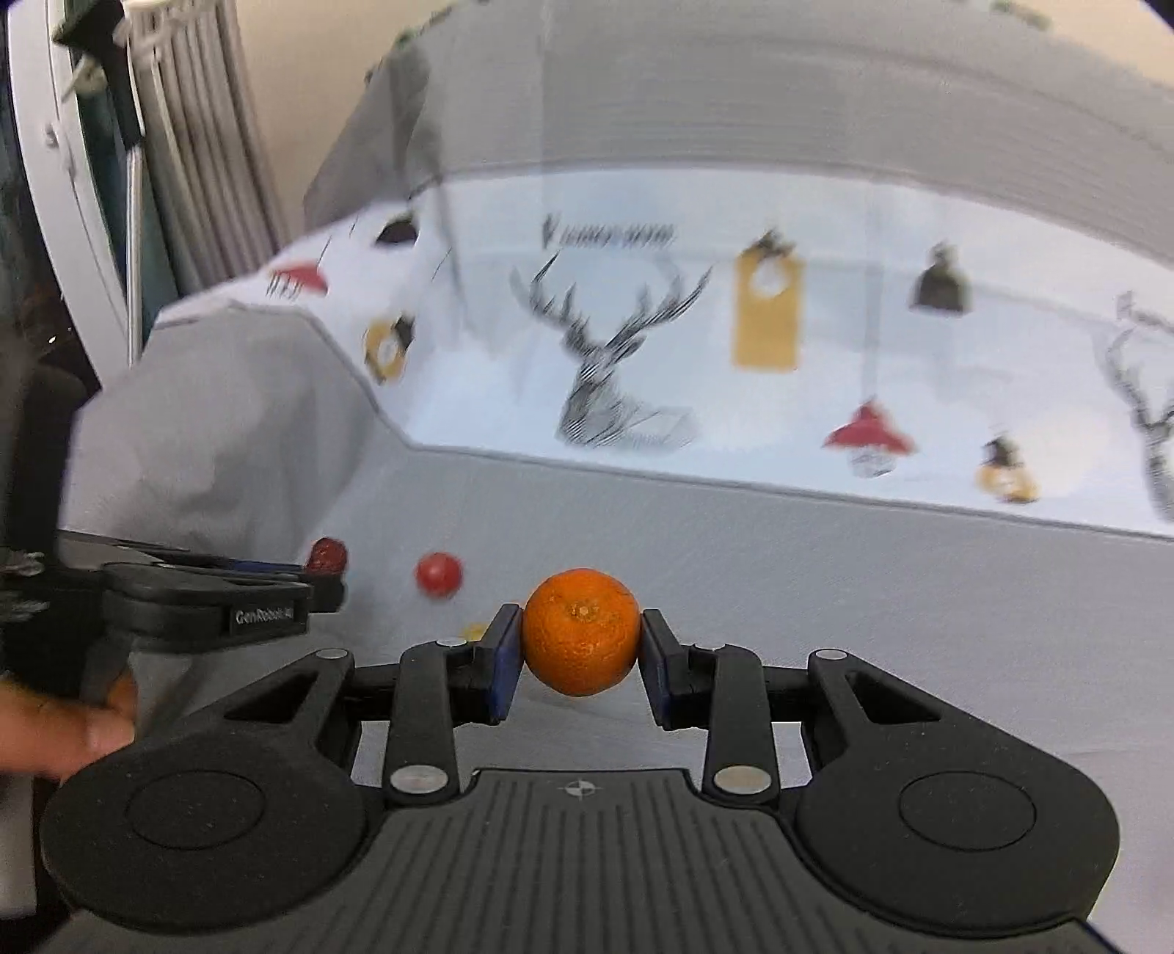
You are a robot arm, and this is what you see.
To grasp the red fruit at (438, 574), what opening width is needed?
3 cm
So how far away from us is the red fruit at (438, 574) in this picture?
35 cm
